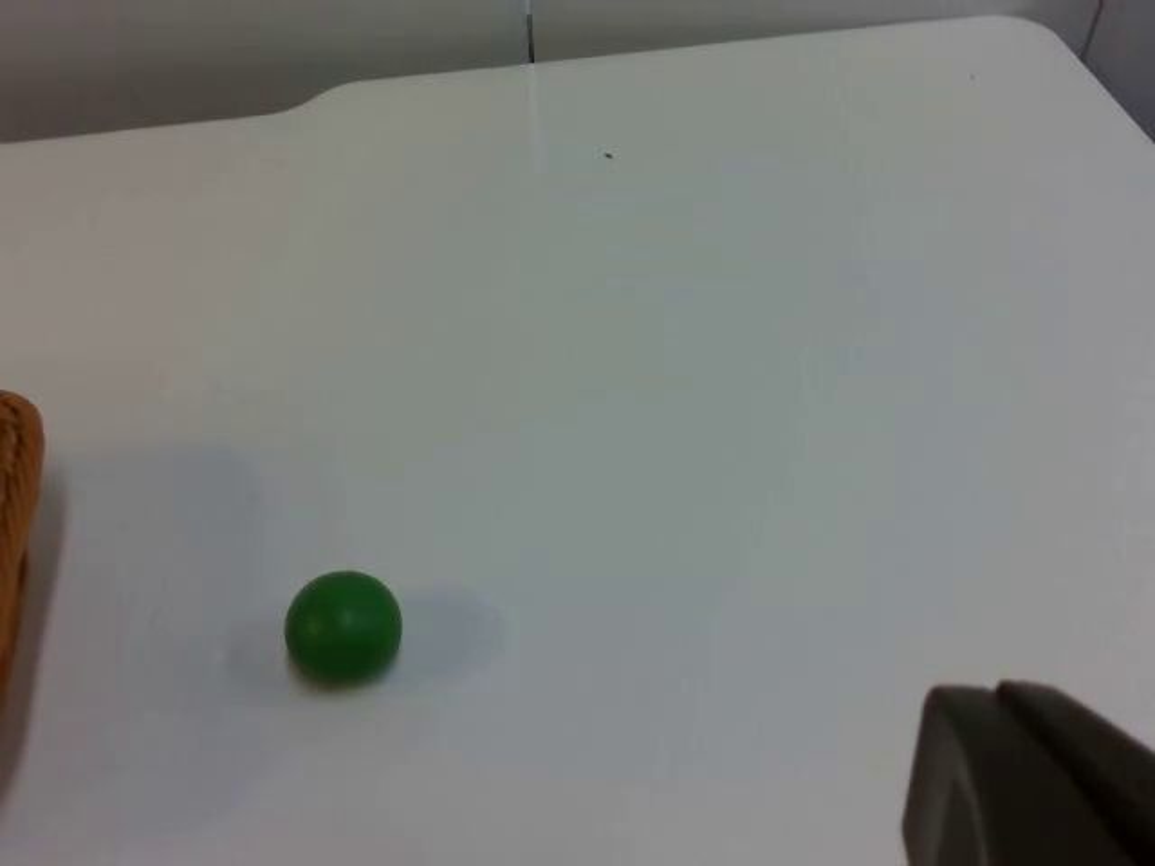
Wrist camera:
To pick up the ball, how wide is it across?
Roughly 4.5 cm.
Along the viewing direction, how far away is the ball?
Roughly 42.0 cm.
